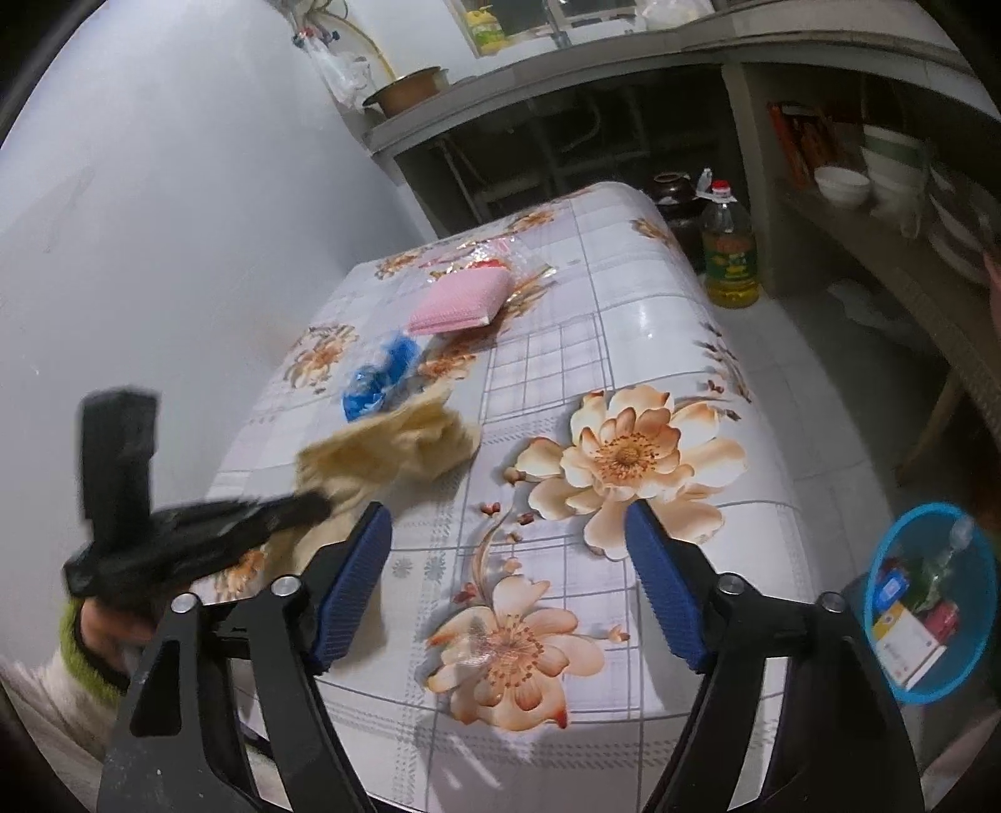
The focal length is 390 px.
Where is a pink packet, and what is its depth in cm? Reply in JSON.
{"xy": [460, 300], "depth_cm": 36.7}
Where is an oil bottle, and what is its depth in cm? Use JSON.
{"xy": [727, 238], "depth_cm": 76.3}
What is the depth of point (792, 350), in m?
0.73
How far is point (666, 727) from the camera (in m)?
0.11
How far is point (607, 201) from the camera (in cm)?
51.0
